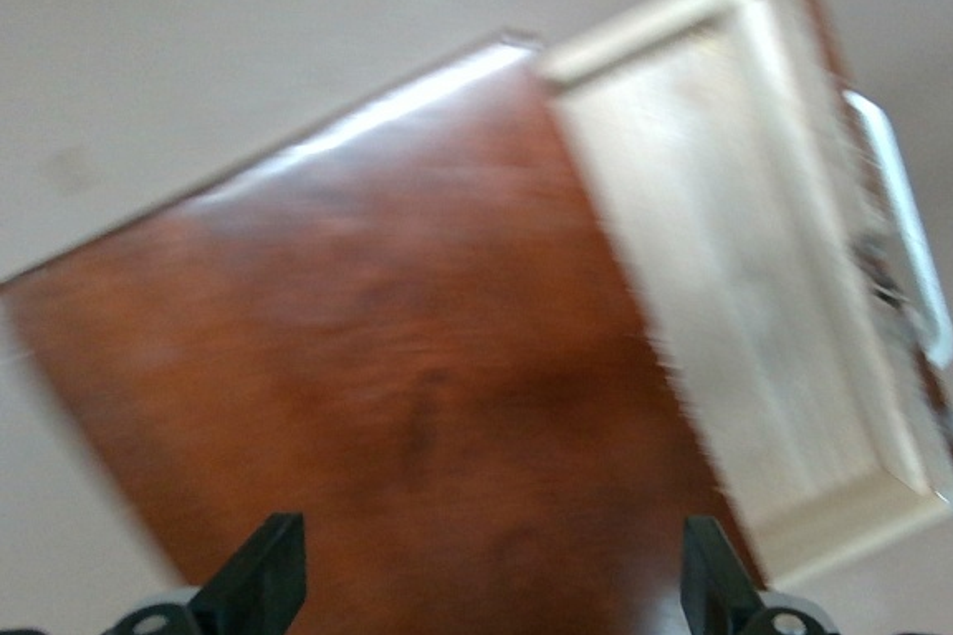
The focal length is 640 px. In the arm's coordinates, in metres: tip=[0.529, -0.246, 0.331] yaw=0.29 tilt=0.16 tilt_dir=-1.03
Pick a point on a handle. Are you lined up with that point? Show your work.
Handle: at (935, 326)
Spot straight below the gripper: (500, 360)
Error right in the image ~ 0.221 m
Error up in the image ~ 0.000 m
Image right, in the arm's axes = (cos(yaw), sin(yaw)) = (cos(0.29), sin(0.29)) = (0.958, 0.286)
Image up, in the arm's axes = (-sin(yaw), cos(yaw)) = (-0.286, 0.958)
Move = error right * image right + error up * image up = 0.221 * (0.958, 0.286) + 0.000 * (-0.286, 0.958) = (0.212, 0.063) m
New position = tip + move = (0.529, -0.246) + (0.212, 0.063) = (0.741, -0.183) m
Distance to move = sqrt(0.212**2 + 0.063**2) = 0.221 m
Lined up (within 0.02 m)? 0.221 >= 0.02, so no
